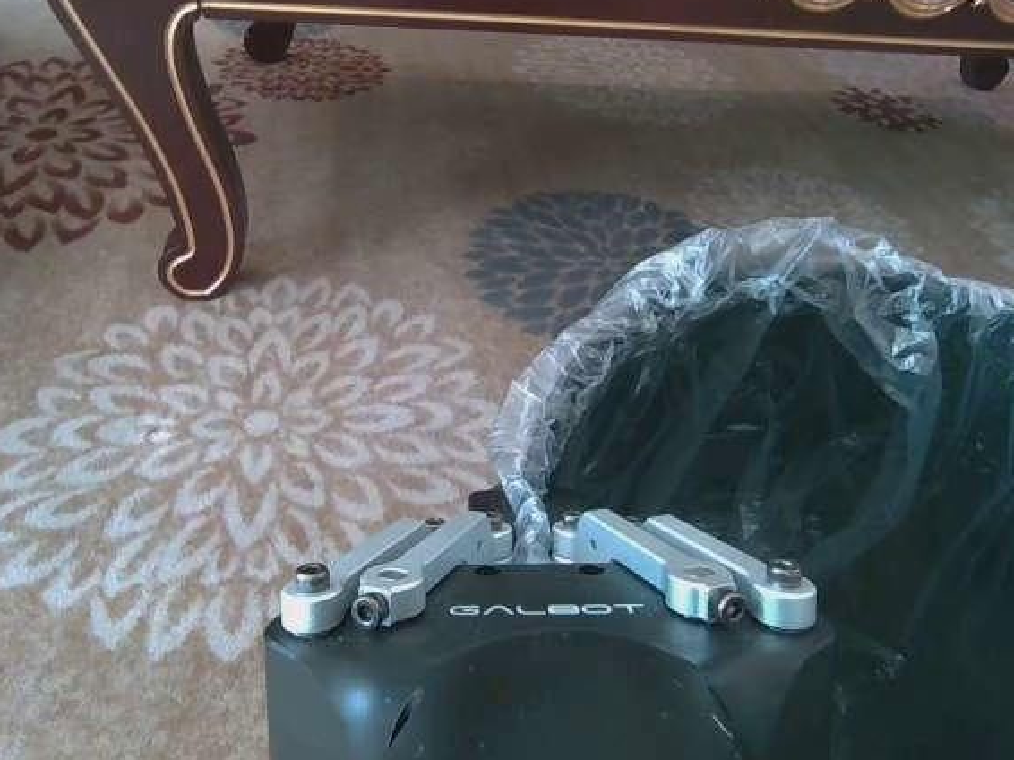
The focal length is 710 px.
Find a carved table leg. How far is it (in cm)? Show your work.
Location: (266, 36)
Edge pixels: (244, 42), (291, 42)
Size in the image = 291 - 244 = 47 px
Real size ≈ 8.3 cm
Depth = focal length * real size / size in the image = 710 * 8.3 / 47 = 125.4 cm
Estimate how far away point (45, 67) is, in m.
1.177
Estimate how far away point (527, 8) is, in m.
0.622
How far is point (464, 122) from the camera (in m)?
1.173
